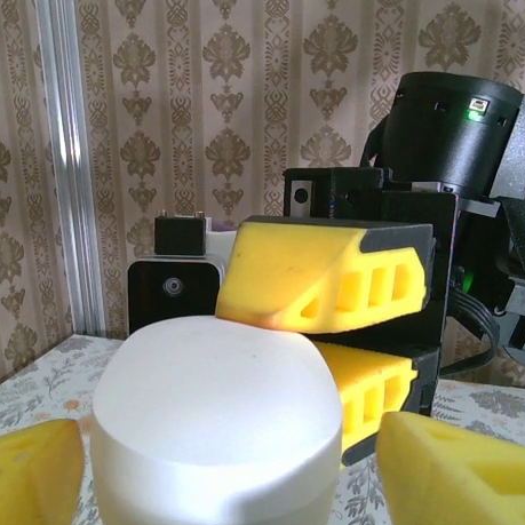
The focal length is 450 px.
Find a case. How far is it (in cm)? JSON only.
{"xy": [214, 416], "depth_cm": 6.3}
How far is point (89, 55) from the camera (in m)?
0.670
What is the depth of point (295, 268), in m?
0.106
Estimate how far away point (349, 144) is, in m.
0.600
